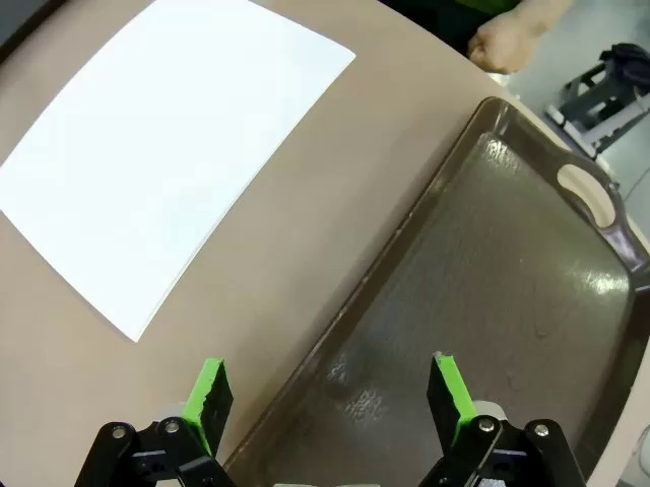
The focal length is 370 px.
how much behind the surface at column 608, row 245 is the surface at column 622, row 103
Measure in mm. 917
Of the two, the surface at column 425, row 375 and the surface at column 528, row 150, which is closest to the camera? surface at column 425, row 375
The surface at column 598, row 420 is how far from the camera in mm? 249
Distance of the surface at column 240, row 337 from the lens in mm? 234
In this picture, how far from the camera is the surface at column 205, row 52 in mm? 268
